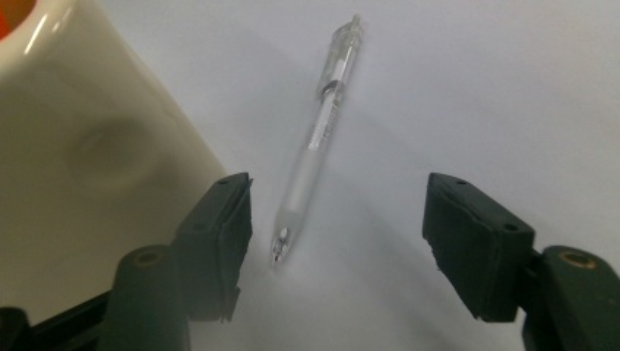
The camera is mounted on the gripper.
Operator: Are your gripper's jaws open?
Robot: Yes, your gripper's jaws are apart.
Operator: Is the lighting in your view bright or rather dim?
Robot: Rather dim
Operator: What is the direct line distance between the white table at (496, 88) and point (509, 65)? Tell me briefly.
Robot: They're about 1.8 cm apart.
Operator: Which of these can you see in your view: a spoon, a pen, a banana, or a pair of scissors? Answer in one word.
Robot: Pen
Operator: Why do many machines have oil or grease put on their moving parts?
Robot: Oil or grease reduces friction and wear between the moving parts.
